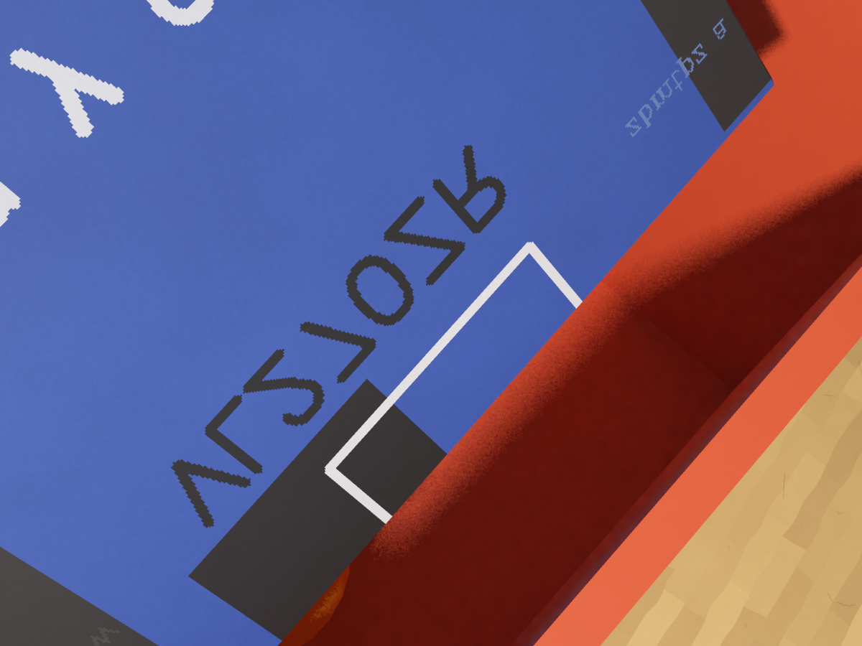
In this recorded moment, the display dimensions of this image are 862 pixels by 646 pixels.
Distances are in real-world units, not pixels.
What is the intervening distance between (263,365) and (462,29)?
6.6cm

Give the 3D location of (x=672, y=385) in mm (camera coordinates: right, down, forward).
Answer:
(95, 25, 428)

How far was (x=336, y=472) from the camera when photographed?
196 millimetres

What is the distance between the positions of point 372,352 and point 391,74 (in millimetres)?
48

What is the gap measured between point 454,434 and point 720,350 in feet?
0.755

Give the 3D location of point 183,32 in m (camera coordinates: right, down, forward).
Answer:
(-0.037, -0.043, 0.162)

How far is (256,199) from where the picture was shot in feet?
0.572

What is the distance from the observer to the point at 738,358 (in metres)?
0.405

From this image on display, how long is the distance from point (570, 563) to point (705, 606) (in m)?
0.052

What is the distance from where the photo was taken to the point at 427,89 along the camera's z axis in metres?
0.183

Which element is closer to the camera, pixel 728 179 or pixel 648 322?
pixel 728 179

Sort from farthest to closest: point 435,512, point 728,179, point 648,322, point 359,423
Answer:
point 648,322 > point 435,512 > point 728,179 > point 359,423

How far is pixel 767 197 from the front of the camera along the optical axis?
31.6 centimetres

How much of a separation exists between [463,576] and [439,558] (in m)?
0.011

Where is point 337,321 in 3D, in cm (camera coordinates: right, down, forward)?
(-1.6, 0.0, 18.8)

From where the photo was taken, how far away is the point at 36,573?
0.176 meters

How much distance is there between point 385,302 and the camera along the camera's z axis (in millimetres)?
191

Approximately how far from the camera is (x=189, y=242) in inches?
6.75

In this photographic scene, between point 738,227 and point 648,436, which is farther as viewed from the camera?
point 648,436

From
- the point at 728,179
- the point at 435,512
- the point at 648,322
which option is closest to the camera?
the point at 728,179

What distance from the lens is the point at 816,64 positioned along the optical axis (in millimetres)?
261

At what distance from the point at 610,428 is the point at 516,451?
0.125ft
